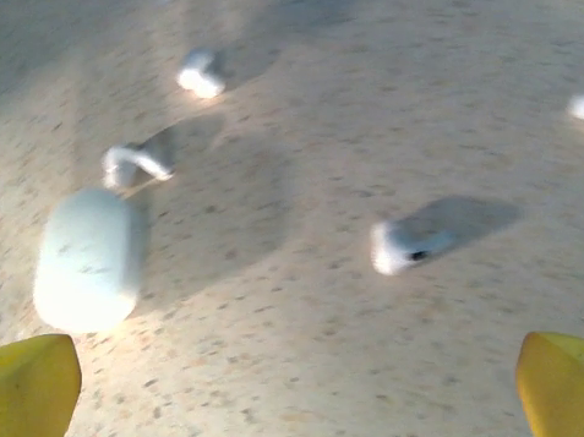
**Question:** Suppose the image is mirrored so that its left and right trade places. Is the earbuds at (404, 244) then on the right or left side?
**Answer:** Left.

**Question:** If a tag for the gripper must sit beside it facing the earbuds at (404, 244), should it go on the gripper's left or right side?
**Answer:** Right.

